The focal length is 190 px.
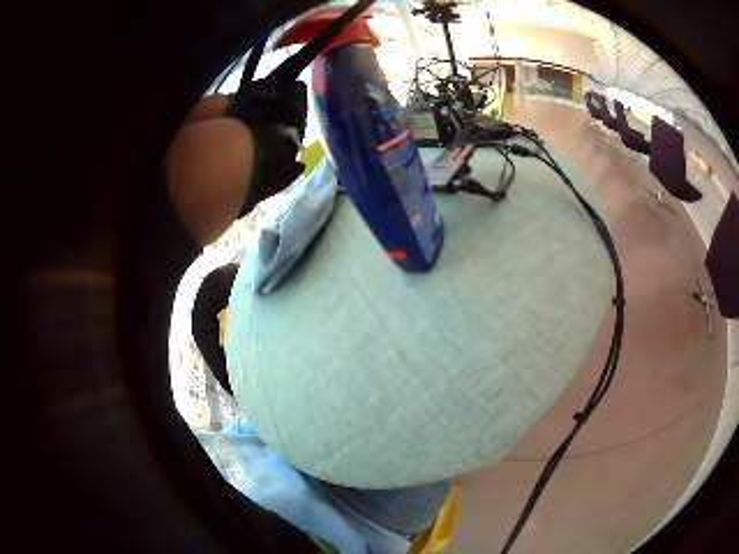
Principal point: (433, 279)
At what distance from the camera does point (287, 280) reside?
228 mm

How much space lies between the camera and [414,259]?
0.172 meters

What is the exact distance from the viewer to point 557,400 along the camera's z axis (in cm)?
10.1

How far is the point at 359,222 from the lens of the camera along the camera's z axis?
244mm

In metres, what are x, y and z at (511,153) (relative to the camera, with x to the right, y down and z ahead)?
(0.131, -0.211, 0.253)

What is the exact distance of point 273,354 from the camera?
0.569 feet

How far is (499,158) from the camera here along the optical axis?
0.253m

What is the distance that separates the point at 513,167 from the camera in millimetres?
234

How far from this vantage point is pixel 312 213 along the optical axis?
9.34 inches

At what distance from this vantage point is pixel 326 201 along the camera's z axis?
10.06 inches

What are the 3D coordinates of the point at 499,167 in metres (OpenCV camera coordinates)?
(0.100, -0.168, 0.241)
